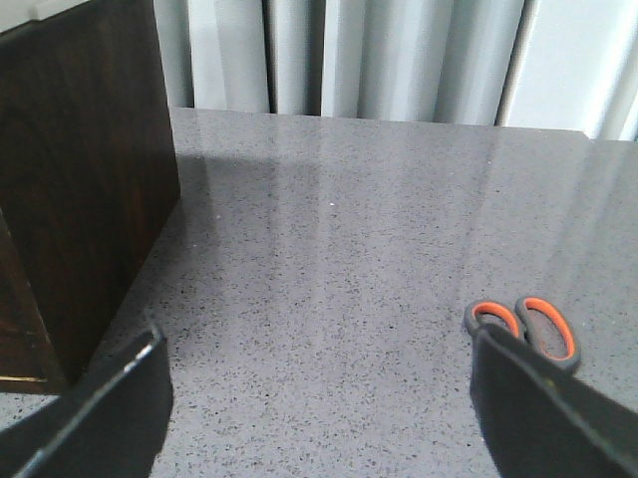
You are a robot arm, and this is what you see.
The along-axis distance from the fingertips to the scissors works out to 8.6 inches.
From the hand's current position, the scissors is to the right.
